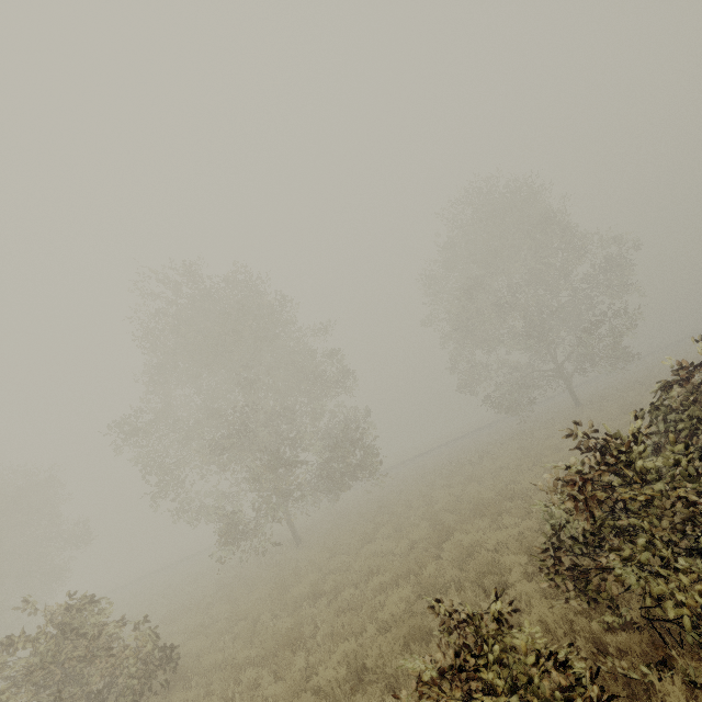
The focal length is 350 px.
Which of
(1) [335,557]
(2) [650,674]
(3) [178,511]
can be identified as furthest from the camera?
(3) [178,511]

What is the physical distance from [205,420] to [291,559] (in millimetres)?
9766

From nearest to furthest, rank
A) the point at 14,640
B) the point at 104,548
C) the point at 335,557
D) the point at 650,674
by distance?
the point at 650,674 → the point at 14,640 → the point at 335,557 → the point at 104,548

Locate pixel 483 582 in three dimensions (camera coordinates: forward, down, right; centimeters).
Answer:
(779, 515, 293)

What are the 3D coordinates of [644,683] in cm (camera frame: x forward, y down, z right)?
(420, 398, 351)

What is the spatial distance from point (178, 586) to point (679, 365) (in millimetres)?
28282

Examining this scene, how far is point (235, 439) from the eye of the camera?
17.2 meters

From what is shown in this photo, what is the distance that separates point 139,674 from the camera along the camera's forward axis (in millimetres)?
8492

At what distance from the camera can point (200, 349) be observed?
64.5ft

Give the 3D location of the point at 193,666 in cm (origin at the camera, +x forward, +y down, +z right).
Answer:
(995, 894, -446)

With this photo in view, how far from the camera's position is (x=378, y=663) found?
19.9 feet

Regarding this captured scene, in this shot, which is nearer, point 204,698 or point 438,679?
point 438,679

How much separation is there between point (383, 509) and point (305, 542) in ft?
16.3

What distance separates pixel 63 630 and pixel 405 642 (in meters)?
7.26

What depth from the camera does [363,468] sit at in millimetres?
20531

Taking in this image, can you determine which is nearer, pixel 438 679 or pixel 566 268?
pixel 438 679

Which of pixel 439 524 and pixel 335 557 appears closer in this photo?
pixel 439 524

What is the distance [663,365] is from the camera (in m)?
29.6

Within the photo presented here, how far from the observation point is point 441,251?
89.9ft

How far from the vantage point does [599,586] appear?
4406mm
